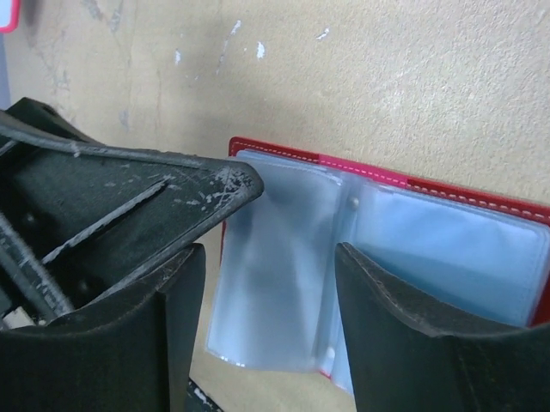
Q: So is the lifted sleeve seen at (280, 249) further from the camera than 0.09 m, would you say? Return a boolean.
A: true
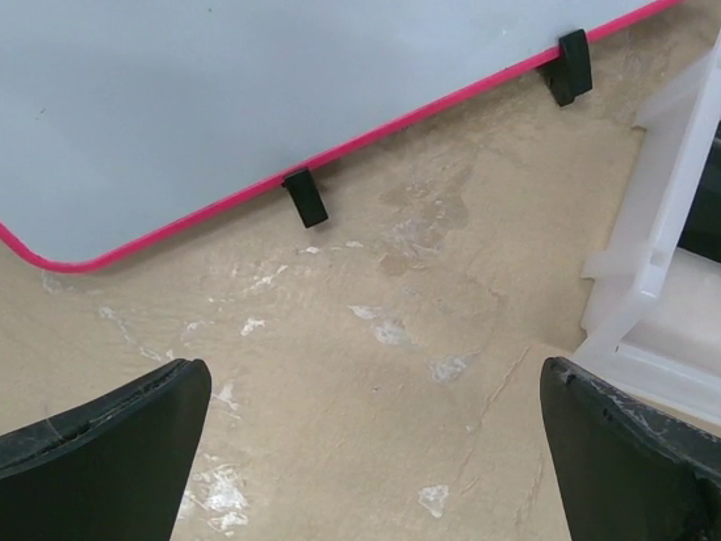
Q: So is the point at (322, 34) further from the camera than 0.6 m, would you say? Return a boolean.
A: false
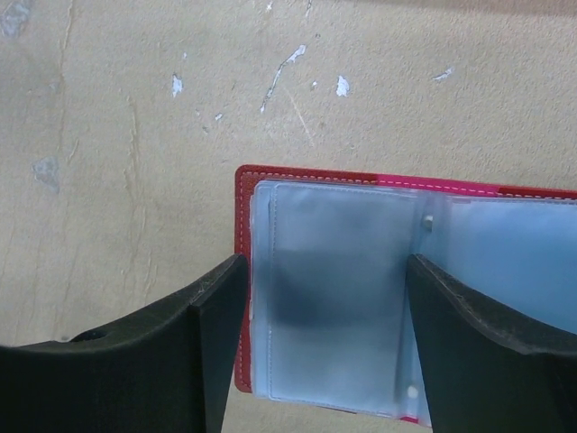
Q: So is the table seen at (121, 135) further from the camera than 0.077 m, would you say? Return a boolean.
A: true
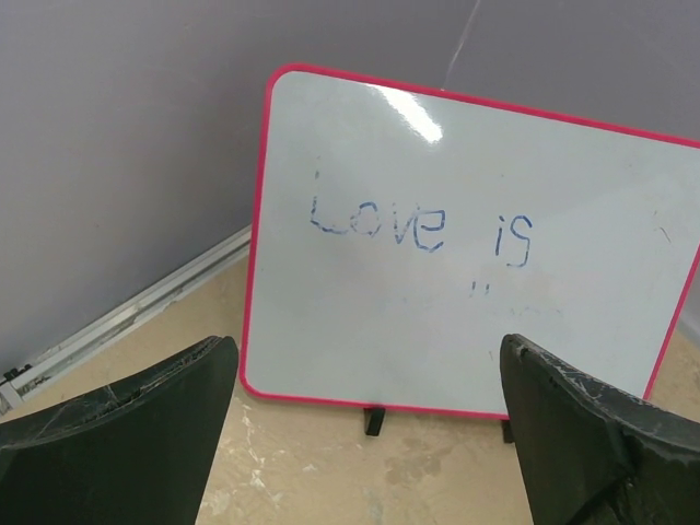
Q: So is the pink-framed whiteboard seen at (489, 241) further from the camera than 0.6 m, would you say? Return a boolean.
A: false
